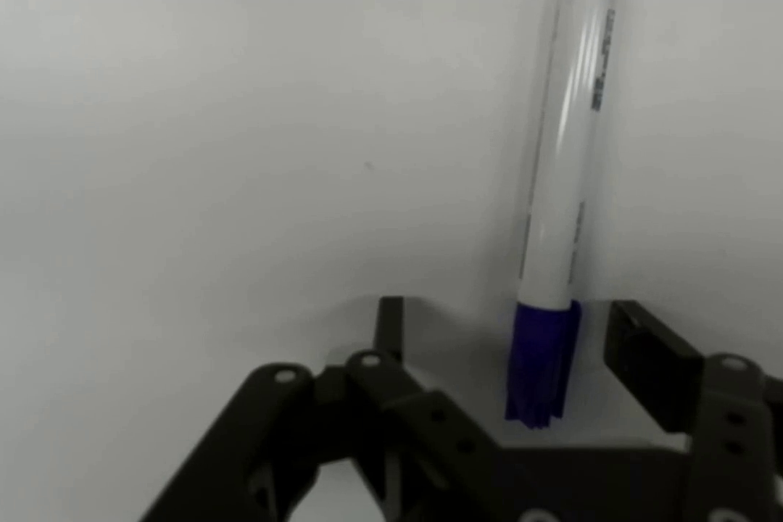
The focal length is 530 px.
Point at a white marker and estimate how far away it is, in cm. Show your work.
Pixel: (554, 218)
Edges: (530, 209), (581, 215)
Apparent size = √((581 − 530)² + (215 − 209)²) = 51 px
Real size ≈ 1.5 cm
Depth = focal length × real size / apparent size = 530 × 1.5 / 51 = 15.6 cm
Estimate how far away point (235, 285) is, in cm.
17.3
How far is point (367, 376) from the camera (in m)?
0.115
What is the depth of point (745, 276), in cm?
16.2
